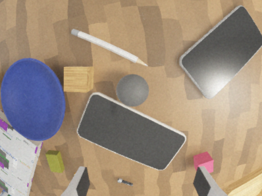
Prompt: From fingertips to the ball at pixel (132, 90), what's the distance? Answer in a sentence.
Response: The gap between the jaw tips and the ball at pixel (132, 90) is about 91 millimetres.

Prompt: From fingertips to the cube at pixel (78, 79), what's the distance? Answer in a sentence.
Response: The gap between the jaw tips and the cube at pixel (78, 79) is about 129 millimetres.

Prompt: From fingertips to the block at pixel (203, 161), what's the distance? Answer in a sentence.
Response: The gap between the jaw tips and the block at pixel (203, 161) is about 139 millimetres.

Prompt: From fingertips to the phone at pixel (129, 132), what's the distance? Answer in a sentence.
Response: The gap between the jaw tips and the phone at pixel (129, 132) is about 95 millimetres.

